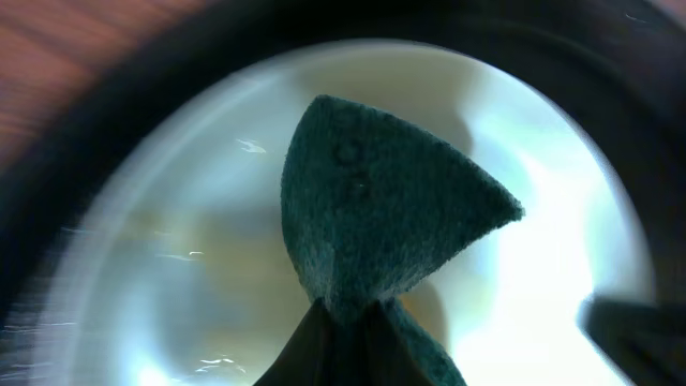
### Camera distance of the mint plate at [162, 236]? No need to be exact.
0.11 m

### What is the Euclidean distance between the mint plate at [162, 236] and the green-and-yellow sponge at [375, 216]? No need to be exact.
0.07 m

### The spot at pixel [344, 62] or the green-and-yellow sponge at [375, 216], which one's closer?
the green-and-yellow sponge at [375, 216]

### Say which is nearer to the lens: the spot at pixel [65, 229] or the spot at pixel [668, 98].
the spot at pixel [65, 229]

